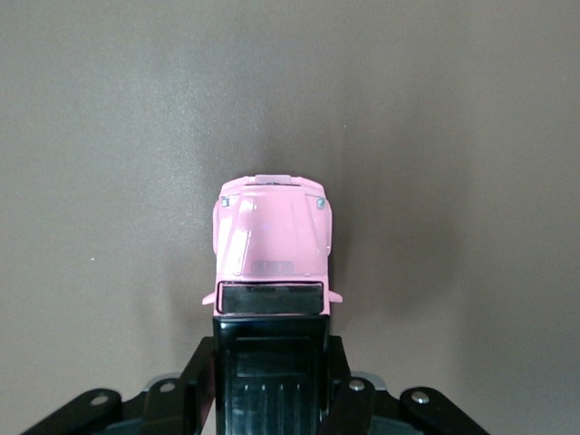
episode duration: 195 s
Tell me which of point (424, 300) and point (153, 386) sits nearer to the lens.
Answer: Point (153, 386).
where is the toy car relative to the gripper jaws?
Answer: between the jaws
Estimate the true distance between point (400, 333) and point (80, 137). [m]
Answer: ~0.18 m.
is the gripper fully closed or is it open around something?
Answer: It's open partway, with its jaws on either side of an object.
I want to know how far the spot at (109, 163) is from point (424, 300). [m]
Answer: ~0.16 m.
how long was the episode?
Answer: The episode lasted 195 s.
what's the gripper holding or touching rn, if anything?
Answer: a pink and black toy car
